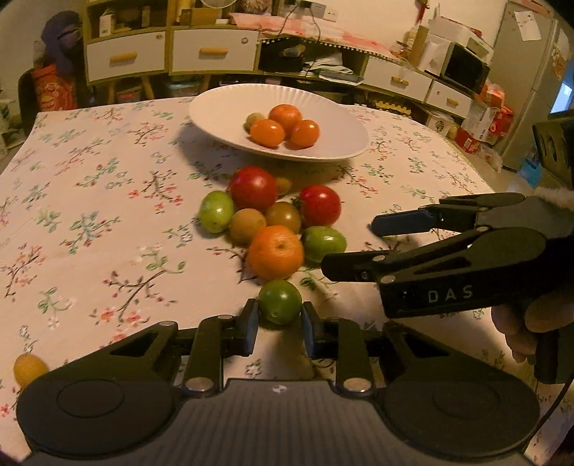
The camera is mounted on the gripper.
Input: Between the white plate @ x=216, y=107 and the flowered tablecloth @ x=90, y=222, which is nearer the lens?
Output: the flowered tablecloth
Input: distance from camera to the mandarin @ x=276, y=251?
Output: 16.7 cm
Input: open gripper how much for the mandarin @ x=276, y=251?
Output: 3.5 cm
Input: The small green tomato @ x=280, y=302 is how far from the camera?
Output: 14.8 cm
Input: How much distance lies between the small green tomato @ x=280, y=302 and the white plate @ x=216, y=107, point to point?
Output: 25.3 cm
